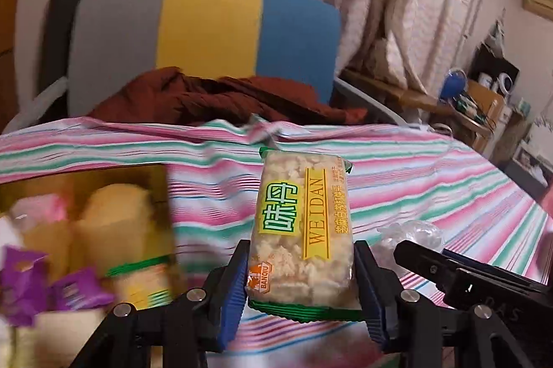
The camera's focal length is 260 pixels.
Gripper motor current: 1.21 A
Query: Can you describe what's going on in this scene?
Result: A black gripper is holding a clear and green snack pack above a surface covered with a striped cloth. A box of assorted packets sits on the left, and a chair with dark reddish-brown fabric on it stands behind. Further back there are curtains and a cluttered area on the right.
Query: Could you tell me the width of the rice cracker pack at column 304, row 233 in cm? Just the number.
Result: 4.5
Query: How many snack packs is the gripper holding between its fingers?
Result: The gripper is holding one snack pack.
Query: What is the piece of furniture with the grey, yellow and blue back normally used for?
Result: Sitting on
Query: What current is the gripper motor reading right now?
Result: The gripper motor current reads 1.21 A.
